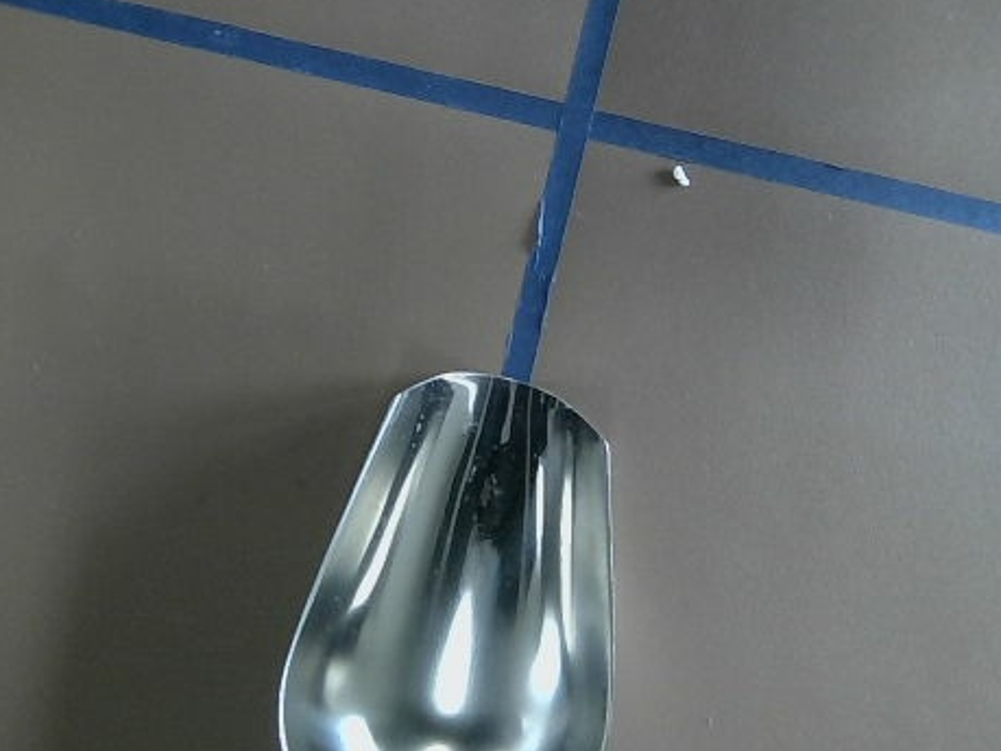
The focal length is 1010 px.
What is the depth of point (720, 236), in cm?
34.1
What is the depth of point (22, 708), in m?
0.33
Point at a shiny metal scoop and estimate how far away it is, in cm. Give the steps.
Location: (448, 666)
Edge pixels: (299, 623), (611, 623)
Span in the image = 611 − 299 = 312 px
True span ≈ 9.7 cm
Depth = focal length × true span ÷ span in the image = 1010 × 9.7 ÷ 312 = 31.4 cm
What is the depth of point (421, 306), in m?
0.34
